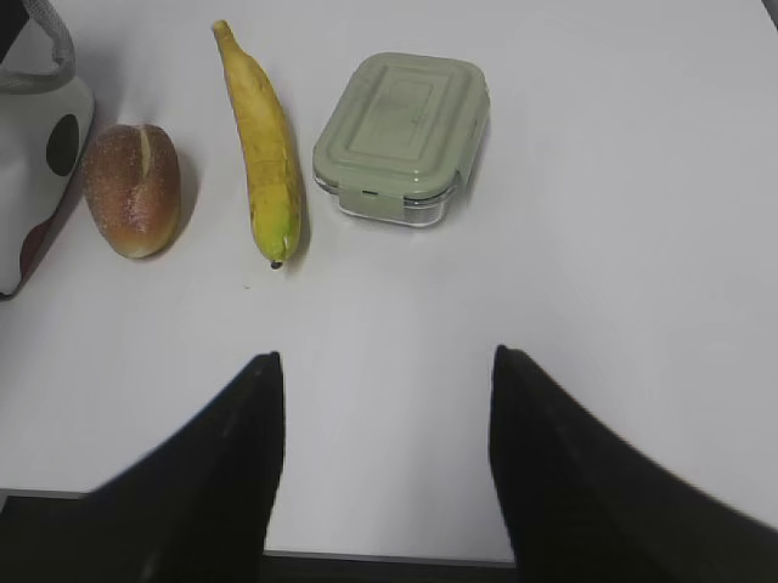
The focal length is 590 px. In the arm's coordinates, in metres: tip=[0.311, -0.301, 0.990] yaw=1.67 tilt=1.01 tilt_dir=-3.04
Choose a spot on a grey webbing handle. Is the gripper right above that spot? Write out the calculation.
Grey webbing handle: at (15, 81)
Going straight down, the gripper lands at: (378, 562)
Offset right in the image ≈ -0.231 m
Offset up in the image ≈ 0.270 m
Image right, in the arm's axes = (cos(yaw), sin(yaw)) = (cos(1.67), sin(1.67)) = (-0.099, 0.995)
Image up, in the arm's axes = (-sin(yaw), cos(yaw)) = (-0.995, -0.099)
Move = offset right * image right + offset up * image up = -0.231 * (-0.099, 0.995) + 0.270 * (-0.995, -0.099) = (-0.246, -0.257) m
Target = tip + move = (0.311, -0.301) + (-0.246, -0.257) = (0.065, -0.558) m
Distance to move = sqrt((-0.246)^2 + (-0.257)^2) = 0.356 m
Lined up (within 0.02 m)? 0.356 >= 0.02, so no
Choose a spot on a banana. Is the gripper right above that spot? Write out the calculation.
Banana: at (274, 181)
Going straight down, the gripper lands at: (378, 562)
Offset right in the image ≈ -0.074 m
Offset up in the image ≈ 0.247 m
Image right, in the arm's axes = (cos(yaw), sin(yaw)) = (cos(1.67), sin(1.67)) = (-0.099, 0.995)
Image up, in the arm's axes = (-sin(yaw), cos(yaw)) = (-0.995, -0.099)
Move = offset right * image right + offset up * image up = -0.074 * (-0.099, 0.995) + 0.247 * (-0.995, -0.099) = (-0.238, -0.098) m
Target = tip + move = (0.311, -0.301) + (-0.238, -0.098) = (0.073, -0.399) m
Distance to move = sqrt((-0.238)^2 + (-0.098)^2) = 0.257 m
Lined up (within 0.02 m)? 0.257 >= 0.02, so no
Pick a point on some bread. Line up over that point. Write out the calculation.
Bread: at (130, 160)
Going straight down, the gripper lands at: (378, 562)
Offset right in the image ≈ -0.172 m
Offset up in the image ≈ 0.252 m
Image right, in the arm's axes = (cos(yaw), sin(yaw)) = (cos(1.67), sin(1.67)) = (-0.099, 0.995)
Image up, in the arm's axes = (-sin(yaw), cos(yaw)) = (-0.995, -0.099)
Move = offset right * image right + offset up * image up = -0.172 * (-0.099, 0.995) + 0.252 * (-0.995, -0.099) = (-0.234, -0.196) m
Target = tip + move = (0.311, -0.301) + (-0.234, -0.196) = (0.077, -0.497) m
Distance to move = sqrt((-0.234)^2 + (-0.196)^2) = 0.305 m
Lined up before moving (within 0.02 m)? 0.305 >= 0.02, so no
